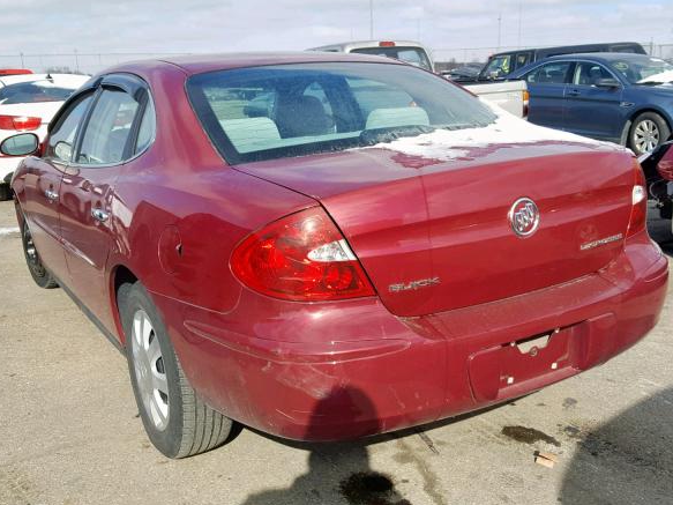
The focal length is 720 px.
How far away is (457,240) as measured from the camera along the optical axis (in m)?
2.24

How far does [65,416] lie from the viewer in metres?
3.31

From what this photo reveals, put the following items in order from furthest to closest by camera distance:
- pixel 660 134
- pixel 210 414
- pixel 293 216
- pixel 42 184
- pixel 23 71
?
pixel 23 71 → pixel 660 134 → pixel 42 184 → pixel 210 414 → pixel 293 216

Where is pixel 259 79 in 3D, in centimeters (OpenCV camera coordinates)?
(-33, -74, 307)

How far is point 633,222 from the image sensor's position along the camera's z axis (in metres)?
2.74

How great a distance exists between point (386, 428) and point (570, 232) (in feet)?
3.06

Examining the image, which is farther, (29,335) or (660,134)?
(660,134)

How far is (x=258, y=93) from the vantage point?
2962mm

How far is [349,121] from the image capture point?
2.95 m

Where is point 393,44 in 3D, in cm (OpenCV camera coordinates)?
(87, -319, 1101)

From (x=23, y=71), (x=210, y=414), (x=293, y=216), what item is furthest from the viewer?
(x=23, y=71)

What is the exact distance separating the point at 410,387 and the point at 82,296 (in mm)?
2108

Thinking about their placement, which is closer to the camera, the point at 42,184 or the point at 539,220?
the point at 539,220

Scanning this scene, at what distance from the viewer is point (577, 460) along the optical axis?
9.06 feet

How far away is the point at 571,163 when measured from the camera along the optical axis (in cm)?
250

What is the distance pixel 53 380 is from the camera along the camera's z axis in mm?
3712

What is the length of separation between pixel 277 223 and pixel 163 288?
629 mm

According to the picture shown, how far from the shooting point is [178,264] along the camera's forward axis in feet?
8.00

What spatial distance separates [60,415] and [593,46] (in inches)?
612

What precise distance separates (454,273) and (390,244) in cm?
25

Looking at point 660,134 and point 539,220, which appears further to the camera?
point 660,134

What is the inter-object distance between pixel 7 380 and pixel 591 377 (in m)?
2.95

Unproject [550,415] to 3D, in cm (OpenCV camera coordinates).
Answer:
(93, 71, 312)
